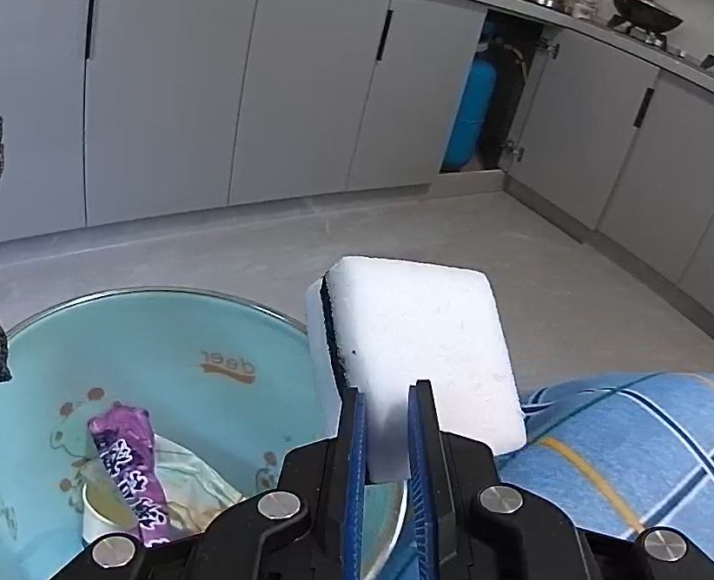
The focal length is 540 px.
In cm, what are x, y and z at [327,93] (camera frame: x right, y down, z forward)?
(-8.3, -52.4, 136.8)

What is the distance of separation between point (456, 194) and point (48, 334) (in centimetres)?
185.0

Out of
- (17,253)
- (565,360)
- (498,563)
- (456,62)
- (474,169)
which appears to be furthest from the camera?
(474,169)

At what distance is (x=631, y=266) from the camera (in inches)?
69.39

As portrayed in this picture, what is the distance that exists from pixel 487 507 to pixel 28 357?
0.27 meters

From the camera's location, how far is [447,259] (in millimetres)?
1600

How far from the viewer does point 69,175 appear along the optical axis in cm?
109.0

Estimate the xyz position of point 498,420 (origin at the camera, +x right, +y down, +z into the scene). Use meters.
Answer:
(0.038, 0.036, 0.139)

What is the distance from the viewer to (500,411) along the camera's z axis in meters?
0.14

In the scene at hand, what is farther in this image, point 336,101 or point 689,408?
point 336,101

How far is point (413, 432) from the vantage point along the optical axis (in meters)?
0.11

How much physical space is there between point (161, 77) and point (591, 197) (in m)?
1.51

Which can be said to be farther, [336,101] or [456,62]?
[456,62]

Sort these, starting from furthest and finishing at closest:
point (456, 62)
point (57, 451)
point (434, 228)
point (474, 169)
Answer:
1. point (474, 169)
2. point (434, 228)
3. point (456, 62)
4. point (57, 451)

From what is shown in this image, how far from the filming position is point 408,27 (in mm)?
1373

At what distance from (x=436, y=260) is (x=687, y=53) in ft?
4.84

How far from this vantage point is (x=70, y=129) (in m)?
1.03

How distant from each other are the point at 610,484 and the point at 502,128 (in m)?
2.02

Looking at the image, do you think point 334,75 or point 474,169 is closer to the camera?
point 334,75

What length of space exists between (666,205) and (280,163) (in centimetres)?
127.0

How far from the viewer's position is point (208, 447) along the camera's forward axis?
0.36m

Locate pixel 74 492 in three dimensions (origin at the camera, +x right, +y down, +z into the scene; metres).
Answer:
(-0.199, 0.143, 0.320)

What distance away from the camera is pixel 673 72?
143.8cm
